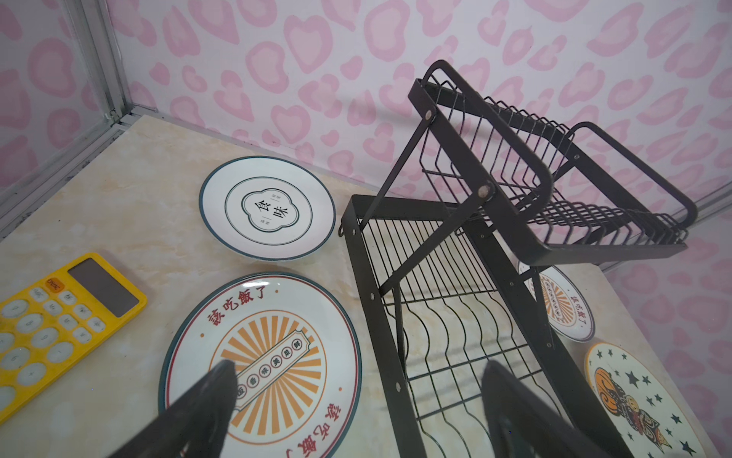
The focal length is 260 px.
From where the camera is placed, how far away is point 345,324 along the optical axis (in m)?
0.326

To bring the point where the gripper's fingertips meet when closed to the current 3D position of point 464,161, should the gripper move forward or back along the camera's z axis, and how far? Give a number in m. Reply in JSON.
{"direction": "forward", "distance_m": 0.113}

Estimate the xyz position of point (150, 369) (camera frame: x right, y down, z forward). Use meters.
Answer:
(-0.201, 0.128, 0.249)

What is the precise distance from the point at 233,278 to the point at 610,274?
3.169 ft

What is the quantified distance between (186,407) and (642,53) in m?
0.656

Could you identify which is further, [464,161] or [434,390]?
[434,390]

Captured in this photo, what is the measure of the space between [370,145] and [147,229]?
38.1 cm

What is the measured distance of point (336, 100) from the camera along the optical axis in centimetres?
45.4

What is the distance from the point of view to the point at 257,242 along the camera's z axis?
1.199ft

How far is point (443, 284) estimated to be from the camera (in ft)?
1.419

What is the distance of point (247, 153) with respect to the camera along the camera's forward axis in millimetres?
471

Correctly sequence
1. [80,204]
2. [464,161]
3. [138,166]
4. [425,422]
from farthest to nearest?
[138,166]
[80,204]
[425,422]
[464,161]

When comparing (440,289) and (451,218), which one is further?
(440,289)

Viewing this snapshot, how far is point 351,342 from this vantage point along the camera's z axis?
0.315 meters

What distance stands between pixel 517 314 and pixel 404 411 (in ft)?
0.953

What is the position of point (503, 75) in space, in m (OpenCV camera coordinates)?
(0.243, -0.236, 0.420)

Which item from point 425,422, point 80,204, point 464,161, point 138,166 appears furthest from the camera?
point 138,166

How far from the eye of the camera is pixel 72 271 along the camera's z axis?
0.260m

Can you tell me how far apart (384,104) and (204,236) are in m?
0.355

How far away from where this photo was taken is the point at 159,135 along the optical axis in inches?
16.62

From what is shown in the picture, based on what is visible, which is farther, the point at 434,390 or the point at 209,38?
the point at 209,38

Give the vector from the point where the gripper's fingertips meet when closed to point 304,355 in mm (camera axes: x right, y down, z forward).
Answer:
(-61, 88, 208)

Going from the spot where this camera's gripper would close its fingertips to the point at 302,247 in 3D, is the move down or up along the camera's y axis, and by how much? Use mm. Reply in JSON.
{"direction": "up", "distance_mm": 25}

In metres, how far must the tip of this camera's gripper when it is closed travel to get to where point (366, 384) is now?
0.253

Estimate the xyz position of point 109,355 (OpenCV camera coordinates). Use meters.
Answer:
(-0.237, 0.113, 0.244)

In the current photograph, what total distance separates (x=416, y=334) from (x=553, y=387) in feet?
0.732

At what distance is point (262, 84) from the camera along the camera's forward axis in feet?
1.443
